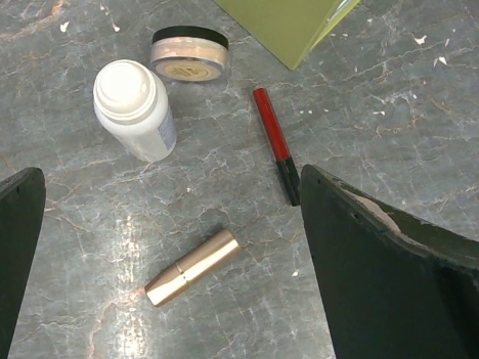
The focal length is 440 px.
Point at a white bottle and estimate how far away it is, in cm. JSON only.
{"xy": [131, 99], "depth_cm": 23.0}
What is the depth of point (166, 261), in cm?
35.5
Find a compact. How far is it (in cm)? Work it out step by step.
Position in the image: (188, 48)
Opposite edges: (152, 51), (227, 56)
Size in the image = √((227 − 152)² + (56 − 51)²) = 75 px
Real size ≈ 5.8 cm
Distance from the camera = focal length × real size ÷ size in the image = 440 × 5.8 ÷ 75 = 34.0 cm
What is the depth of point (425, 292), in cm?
7.5
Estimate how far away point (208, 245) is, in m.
0.340
